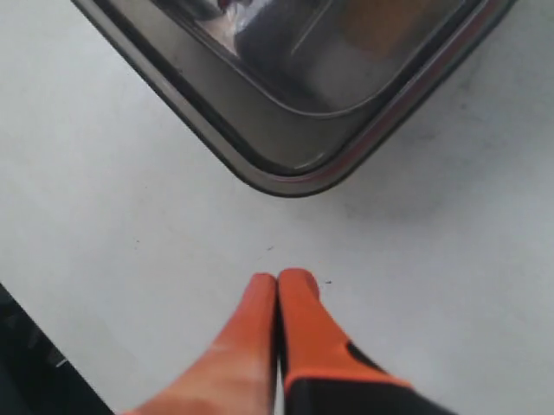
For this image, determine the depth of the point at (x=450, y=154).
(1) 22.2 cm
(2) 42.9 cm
1
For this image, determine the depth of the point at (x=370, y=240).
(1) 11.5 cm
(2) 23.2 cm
2
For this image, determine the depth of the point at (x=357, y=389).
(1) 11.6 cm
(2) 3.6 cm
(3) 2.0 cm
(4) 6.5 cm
4
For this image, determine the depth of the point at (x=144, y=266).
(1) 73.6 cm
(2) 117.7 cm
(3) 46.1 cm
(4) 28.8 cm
4
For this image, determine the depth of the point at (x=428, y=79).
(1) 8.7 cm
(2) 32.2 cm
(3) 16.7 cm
3
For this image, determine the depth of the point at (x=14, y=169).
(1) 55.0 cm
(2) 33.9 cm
2
